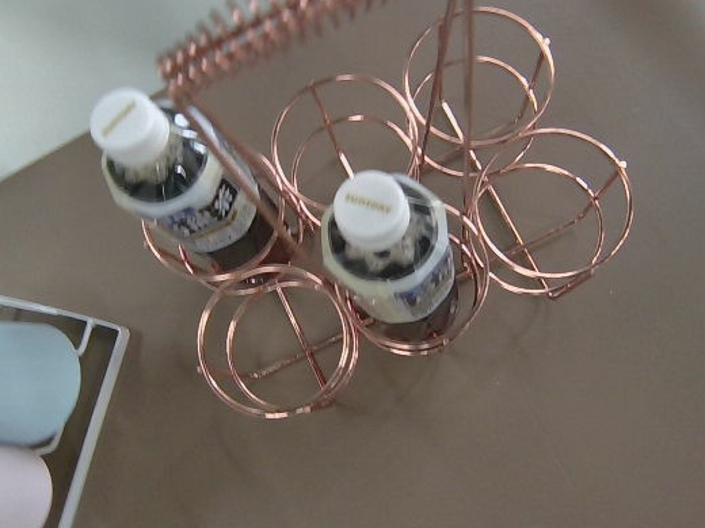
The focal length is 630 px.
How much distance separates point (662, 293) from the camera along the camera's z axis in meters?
0.44

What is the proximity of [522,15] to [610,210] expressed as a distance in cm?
16.7

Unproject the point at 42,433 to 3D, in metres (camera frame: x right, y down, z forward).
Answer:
(-0.197, 0.109, 0.400)

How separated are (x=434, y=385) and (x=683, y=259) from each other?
198mm

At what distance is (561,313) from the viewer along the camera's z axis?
447mm

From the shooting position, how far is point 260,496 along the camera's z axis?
445 millimetres

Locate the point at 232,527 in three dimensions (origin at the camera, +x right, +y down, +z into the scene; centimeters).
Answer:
(-8.5, 18.8, 44.3)

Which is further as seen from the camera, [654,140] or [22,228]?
[22,228]

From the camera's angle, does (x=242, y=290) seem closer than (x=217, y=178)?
No

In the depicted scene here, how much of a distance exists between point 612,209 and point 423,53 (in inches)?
7.31

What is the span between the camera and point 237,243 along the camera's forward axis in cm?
36.8

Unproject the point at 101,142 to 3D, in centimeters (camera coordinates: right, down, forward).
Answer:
(-10.7, -5.1, 27.1)

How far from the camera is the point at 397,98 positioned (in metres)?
0.49

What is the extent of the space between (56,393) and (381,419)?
215 mm

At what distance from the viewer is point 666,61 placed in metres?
0.47

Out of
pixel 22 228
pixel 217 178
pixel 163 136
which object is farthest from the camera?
pixel 22 228

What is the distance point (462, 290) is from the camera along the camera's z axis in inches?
17.98

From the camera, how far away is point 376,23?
0.50 meters

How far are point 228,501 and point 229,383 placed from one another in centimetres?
8.4

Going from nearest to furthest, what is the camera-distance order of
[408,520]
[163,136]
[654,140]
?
[163,136] < [408,520] < [654,140]

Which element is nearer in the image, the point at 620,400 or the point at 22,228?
the point at 620,400

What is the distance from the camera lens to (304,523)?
0.44 meters

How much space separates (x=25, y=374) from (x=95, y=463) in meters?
0.12
